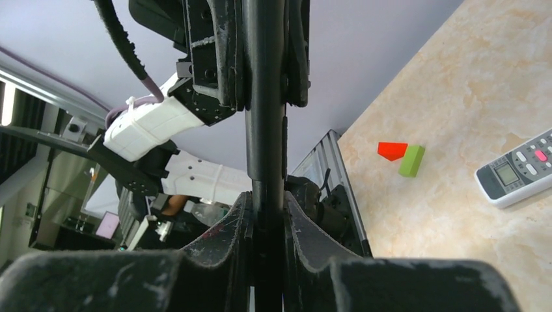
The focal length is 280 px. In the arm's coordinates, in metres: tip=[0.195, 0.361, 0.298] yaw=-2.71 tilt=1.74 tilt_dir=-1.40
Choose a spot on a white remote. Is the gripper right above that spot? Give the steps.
White remote: pixel (514, 177)
Going straight down, the gripper lands: below the image
Gap right in the image ≈ 0.081 m
Gap up in the image ≈ 0.124 m
Image right, in the arm's axes = (cos(yaw), sin(yaw)) = (cos(-2.71), sin(-2.71)) = (-0.908, -0.418)
Image up, in the arm's axes = (-sin(yaw), cos(yaw)) = (0.418, -0.908)
Move = gap right × image right + gap up × image up = 0.081 × (-0.908, -0.418) + 0.124 × (0.418, -0.908) = (-0.022, -0.146) m
Target = tip + move = (0.195, 0.361) + (-0.022, -0.146) = (0.173, 0.215) m
Distance to move = √((-0.022)² + (-0.146)²) = 0.148 m
Lined up (within 0.02 m)? 0.148 ≥ 0.02, so no
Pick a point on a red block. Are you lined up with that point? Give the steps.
Red block: pixel (392, 149)
Going straight down, the gripper lands: below the image
Gap right in the image ≈ -0.006 m
Gap up in the image ≈ 0.302 m
Image right, in the arm's axes = (cos(yaw), sin(yaw)) = (cos(-2.71), sin(-2.71)) = (-0.908, -0.418)
Image up, in the arm's axes = (-sin(yaw), cos(yaw)) = (0.418, -0.908)
Move = gap right × image right + gap up × image up = -0.006 × (-0.908, -0.418) + 0.302 × (0.418, -0.908) = (0.132, -0.272) m
Target = tip + move = (0.195, 0.361) + (0.132, -0.272) = (0.327, 0.089) m
Distance to move = √(0.132² + (-0.272)²) = 0.302 m
Lined up (within 0.02 m)? 0.302 ≥ 0.02, so no
